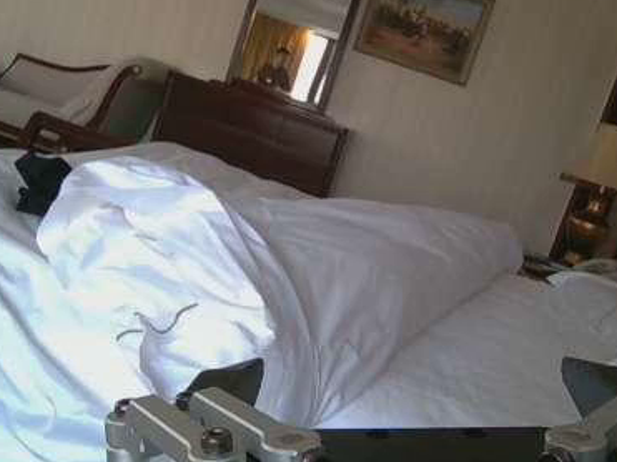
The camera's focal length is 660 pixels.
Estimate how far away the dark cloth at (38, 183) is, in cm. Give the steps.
Physical size ~ 9.9 cm
Edge pixels: (31, 214), (44, 159)
Size in the image = sqrt((44 - 31)**2 + (214 - 159)**2) = 57 px
Depth = focal length * physical size / size in the image = 660 * 9.9 / 57 = 114.6 cm
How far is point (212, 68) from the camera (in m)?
4.337
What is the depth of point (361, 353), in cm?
99.2
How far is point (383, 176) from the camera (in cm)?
441.0
